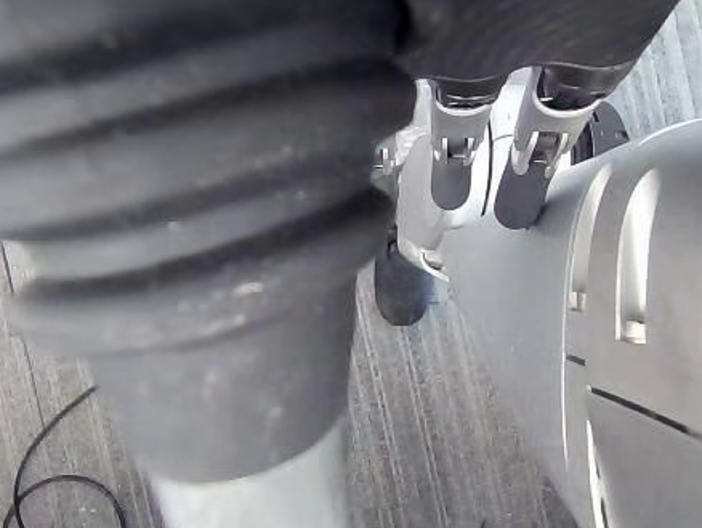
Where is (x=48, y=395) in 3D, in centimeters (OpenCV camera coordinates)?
(-38.8, 16.9, 59.8)

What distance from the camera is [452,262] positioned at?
0.29 meters

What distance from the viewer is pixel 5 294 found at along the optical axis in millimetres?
573

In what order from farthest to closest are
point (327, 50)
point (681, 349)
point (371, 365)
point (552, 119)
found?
point (371, 365)
point (552, 119)
point (681, 349)
point (327, 50)

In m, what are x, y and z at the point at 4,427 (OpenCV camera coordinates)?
(-0.454, 0.215, 0.606)

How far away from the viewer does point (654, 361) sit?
90mm

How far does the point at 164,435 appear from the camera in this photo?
0.07m

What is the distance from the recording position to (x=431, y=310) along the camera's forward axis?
0.58 metres

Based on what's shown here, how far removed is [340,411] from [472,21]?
0.217 ft

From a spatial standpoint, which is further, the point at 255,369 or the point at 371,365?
the point at 371,365

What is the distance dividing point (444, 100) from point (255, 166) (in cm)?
7.4

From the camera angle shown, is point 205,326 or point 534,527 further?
point 534,527

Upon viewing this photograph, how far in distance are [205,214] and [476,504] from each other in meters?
0.68

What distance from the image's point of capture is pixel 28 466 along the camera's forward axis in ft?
2.02

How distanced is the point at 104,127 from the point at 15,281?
2.132 ft

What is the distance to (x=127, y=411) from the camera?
0.241 feet

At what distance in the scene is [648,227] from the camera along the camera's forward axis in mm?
95

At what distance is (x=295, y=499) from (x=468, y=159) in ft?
0.37

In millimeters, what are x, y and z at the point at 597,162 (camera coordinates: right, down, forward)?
(68, -28, 137)

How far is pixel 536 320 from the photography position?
0.16m

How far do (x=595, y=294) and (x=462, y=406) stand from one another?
526 mm

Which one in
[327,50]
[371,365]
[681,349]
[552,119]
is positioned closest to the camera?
[327,50]

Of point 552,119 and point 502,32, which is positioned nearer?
point 502,32
